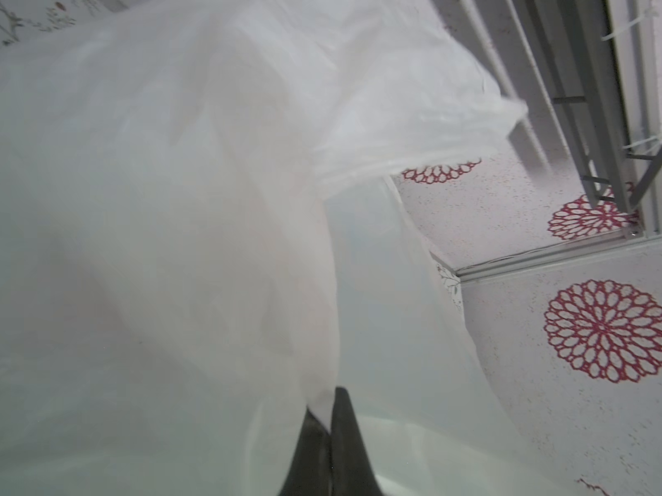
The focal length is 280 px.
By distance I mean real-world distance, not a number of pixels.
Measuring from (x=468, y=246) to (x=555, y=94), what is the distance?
46.8 cm

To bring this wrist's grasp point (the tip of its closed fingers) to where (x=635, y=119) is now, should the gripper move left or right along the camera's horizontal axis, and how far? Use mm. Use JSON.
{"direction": "right", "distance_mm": 362}

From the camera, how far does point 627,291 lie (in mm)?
607

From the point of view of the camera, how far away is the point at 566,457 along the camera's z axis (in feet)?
1.90

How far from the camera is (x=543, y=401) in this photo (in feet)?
2.10

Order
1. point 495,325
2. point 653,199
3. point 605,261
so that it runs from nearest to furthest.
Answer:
point 653,199, point 605,261, point 495,325

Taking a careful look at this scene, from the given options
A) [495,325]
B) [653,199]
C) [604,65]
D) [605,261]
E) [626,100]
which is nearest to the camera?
[604,65]

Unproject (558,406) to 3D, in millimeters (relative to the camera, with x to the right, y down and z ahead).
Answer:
(513, 335, 617)

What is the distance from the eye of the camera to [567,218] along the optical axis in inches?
23.49

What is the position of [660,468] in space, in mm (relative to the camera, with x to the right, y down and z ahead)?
(587, 365, 488)

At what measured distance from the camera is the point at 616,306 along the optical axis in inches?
24.02

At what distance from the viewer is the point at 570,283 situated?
26.98 inches

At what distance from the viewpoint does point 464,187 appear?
56.2 cm

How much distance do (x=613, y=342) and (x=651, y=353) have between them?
2.11 inches

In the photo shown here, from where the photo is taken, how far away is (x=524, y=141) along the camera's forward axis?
461mm

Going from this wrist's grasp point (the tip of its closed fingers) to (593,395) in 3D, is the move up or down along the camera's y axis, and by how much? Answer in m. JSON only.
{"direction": "down", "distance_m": 0.244}

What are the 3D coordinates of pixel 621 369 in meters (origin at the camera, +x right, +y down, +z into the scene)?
(0.604, 0.237, 0.569)

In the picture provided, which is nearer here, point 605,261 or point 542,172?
point 542,172

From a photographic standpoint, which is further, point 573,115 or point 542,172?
point 542,172

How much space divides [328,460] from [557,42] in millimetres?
359

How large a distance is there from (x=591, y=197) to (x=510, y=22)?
0.26 meters

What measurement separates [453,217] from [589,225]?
0.29m

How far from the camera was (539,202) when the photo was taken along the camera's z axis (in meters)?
0.57

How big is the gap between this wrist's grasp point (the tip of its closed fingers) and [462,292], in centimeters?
87.0

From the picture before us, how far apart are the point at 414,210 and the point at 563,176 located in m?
0.28

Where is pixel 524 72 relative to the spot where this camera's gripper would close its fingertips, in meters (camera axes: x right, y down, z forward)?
(0.267, -0.277, 0.282)

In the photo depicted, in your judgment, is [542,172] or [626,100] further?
[542,172]
